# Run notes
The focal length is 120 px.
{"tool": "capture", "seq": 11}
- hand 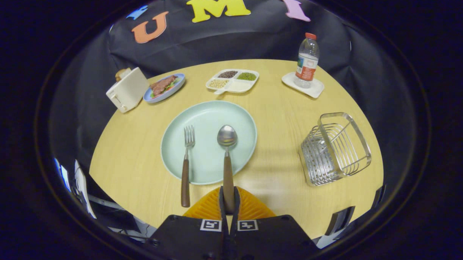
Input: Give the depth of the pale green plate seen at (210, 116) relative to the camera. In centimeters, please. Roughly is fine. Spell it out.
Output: Twenty-nine centimetres.
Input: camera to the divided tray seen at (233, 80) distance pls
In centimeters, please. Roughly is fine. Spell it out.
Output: Thirty-seven centimetres.
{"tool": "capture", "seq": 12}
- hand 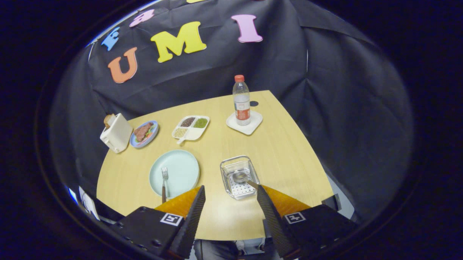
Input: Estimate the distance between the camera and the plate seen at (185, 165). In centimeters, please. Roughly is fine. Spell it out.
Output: Thirty-eight centimetres.
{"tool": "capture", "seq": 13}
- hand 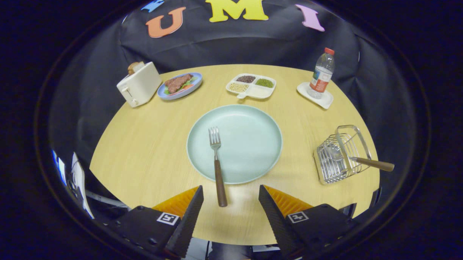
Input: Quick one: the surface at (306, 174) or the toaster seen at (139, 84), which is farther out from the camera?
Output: The toaster seen at (139, 84).
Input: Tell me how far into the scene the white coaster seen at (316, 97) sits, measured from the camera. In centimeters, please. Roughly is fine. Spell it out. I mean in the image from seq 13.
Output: Thirty-four centimetres.
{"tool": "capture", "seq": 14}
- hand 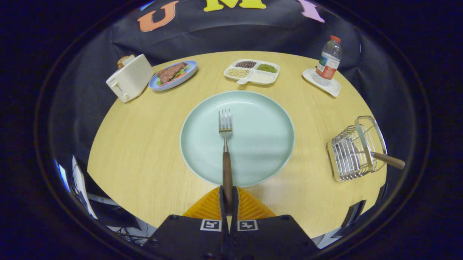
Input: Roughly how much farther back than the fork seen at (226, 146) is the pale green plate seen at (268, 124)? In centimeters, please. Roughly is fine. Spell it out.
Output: Three centimetres.
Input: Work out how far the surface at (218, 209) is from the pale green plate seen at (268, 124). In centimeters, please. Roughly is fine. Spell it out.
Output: Nineteen centimetres.
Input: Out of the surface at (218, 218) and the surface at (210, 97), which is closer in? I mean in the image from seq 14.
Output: The surface at (218, 218).
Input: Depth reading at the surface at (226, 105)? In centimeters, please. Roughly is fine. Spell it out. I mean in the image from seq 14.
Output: Twenty-six centimetres.
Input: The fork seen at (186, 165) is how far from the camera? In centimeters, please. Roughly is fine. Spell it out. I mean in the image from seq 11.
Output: Nineteen centimetres.
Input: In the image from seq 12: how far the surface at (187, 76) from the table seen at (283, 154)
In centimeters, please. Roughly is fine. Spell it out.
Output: Seventy-eight centimetres.
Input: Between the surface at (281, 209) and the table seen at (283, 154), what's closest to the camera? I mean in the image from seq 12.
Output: The surface at (281, 209).
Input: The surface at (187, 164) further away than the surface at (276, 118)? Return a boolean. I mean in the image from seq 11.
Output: False
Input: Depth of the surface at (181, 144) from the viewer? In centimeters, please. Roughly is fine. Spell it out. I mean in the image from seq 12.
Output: Forty-seven centimetres.
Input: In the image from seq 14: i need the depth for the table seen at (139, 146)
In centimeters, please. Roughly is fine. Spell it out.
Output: Twenty-three centimetres.
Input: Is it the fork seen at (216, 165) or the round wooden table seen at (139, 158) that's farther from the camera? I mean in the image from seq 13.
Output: The round wooden table.
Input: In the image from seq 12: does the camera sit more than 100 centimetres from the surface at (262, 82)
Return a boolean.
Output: False
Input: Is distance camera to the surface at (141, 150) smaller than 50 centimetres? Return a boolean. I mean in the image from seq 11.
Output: True
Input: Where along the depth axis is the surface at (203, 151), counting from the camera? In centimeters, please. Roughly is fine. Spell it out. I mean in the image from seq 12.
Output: Forty-three centimetres.
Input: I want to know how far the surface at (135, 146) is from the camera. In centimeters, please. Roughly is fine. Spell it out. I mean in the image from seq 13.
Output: Twenty-eight centimetres.
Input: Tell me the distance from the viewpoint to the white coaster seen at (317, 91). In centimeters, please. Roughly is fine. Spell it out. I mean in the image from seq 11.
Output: Thirty centimetres.
